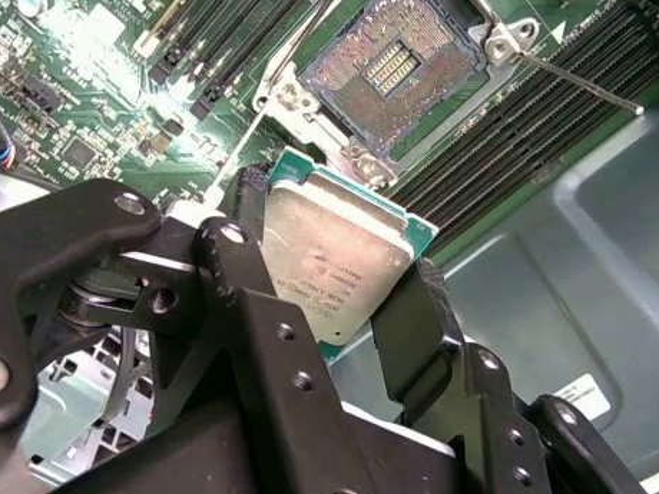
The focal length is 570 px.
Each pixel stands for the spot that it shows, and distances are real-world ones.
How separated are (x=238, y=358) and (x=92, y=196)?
0.043 meters

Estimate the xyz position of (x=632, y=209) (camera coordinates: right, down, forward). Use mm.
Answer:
(118, -14, 229)

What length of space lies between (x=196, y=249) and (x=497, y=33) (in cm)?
17.1

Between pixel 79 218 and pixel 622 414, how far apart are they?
16.2cm

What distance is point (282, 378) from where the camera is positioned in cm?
7.9

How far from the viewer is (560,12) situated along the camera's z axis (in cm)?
23.0

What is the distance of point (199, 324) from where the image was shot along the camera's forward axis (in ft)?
0.362

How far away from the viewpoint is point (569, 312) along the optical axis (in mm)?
213

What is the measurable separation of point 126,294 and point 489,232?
0.677 ft

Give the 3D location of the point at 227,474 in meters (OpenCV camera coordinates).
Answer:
(-0.013, 0.028, 0.068)

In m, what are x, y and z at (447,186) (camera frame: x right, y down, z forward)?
(0.053, -0.027, 0.263)

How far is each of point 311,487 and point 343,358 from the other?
24.0cm

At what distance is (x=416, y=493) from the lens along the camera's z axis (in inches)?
3.29

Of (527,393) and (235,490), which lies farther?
(527,393)

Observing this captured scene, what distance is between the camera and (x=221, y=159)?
0.254m

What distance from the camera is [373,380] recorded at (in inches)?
10.86

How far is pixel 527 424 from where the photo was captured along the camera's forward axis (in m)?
0.107

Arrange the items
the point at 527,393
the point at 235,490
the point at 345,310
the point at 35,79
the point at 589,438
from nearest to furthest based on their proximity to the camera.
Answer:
the point at 235,490, the point at 589,438, the point at 345,310, the point at 527,393, the point at 35,79

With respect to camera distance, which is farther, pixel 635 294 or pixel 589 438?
pixel 635 294

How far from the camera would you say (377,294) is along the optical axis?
0.159 meters

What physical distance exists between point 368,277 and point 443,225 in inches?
4.99

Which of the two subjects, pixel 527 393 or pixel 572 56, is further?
pixel 572 56

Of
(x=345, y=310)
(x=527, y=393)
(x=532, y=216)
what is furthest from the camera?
(x=532, y=216)
